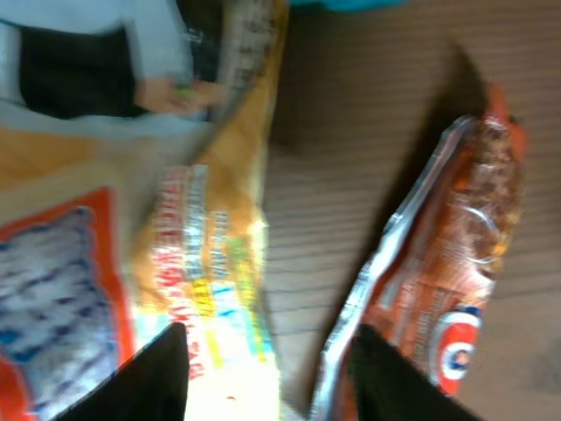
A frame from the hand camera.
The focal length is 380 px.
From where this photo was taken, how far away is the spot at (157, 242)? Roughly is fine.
12 centimeters
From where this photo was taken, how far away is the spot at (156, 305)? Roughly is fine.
12 centimeters
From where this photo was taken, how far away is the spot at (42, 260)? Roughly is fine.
9 centimeters
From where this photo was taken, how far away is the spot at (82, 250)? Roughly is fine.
9 centimeters
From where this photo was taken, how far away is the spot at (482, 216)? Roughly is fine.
14 centimeters
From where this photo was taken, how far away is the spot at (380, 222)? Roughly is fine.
16 centimeters
